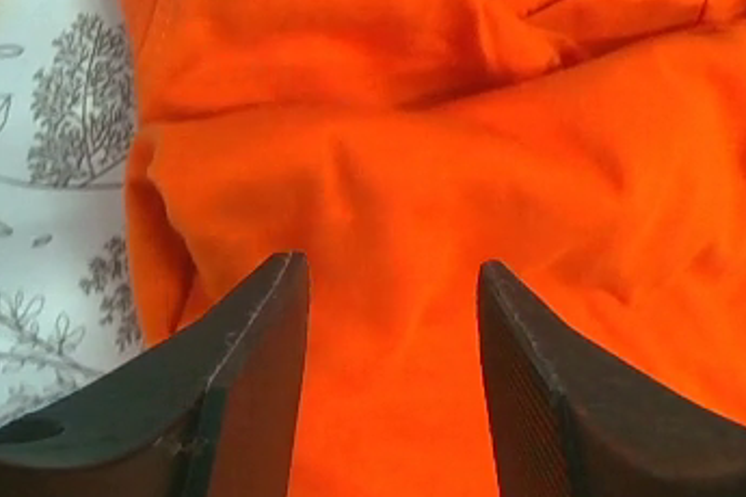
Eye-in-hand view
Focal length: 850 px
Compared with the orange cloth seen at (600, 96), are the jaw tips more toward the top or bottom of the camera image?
bottom
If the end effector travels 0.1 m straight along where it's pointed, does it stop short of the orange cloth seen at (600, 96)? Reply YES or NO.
NO
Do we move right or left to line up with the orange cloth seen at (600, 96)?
right
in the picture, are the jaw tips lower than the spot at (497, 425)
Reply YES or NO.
NO
